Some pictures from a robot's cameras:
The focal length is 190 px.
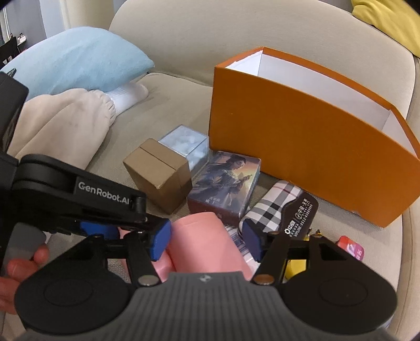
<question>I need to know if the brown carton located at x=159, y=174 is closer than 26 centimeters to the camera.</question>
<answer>yep</answer>
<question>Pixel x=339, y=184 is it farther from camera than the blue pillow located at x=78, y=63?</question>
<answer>nope</answer>
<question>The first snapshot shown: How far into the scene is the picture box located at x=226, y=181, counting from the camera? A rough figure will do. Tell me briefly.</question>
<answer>22 centimeters.</answer>
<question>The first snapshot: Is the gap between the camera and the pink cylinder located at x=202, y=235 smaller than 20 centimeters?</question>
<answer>yep</answer>
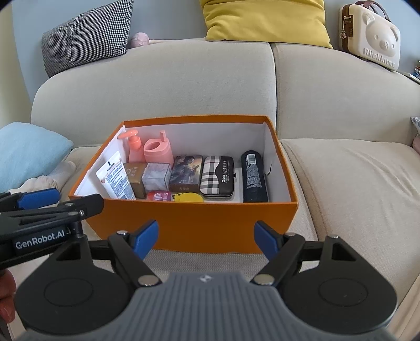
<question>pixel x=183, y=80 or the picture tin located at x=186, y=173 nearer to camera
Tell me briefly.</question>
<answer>The picture tin located at x=186, y=173, it seems.</answer>
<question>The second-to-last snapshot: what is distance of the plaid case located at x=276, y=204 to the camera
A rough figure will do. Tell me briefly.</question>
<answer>That's 19 centimeters.</answer>
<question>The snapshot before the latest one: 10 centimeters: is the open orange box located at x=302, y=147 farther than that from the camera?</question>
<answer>yep</answer>
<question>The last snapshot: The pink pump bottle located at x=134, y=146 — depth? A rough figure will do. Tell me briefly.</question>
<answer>Close to 38 centimeters.</answer>
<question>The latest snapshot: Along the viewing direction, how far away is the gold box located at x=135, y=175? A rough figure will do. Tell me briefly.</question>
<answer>About 35 centimeters from the camera.</answer>
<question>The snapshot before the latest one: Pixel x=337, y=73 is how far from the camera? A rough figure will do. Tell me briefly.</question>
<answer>Roughly 26 centimeters.</answer>
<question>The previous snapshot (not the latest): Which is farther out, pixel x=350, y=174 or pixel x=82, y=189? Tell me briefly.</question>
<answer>Pixel x=350, y=174 is further away.</answer>
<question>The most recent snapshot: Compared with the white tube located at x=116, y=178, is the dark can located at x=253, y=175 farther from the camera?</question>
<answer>yep</answer>
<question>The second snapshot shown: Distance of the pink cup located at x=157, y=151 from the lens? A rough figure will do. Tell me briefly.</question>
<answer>36 centimeters from the camera.</answer>
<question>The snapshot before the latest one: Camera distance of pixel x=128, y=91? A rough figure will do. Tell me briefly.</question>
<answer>About 38 centimeters from the camera.</answer>
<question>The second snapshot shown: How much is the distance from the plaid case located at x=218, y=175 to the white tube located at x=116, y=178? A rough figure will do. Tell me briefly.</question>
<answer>The distance is about 19 centimeters.</answer>
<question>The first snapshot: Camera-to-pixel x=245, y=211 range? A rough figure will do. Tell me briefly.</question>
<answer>I'd estimate 21 centimeters.</answer>
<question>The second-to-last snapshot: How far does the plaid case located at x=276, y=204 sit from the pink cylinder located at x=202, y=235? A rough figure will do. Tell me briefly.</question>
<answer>I get 9 centimeters.</answer>
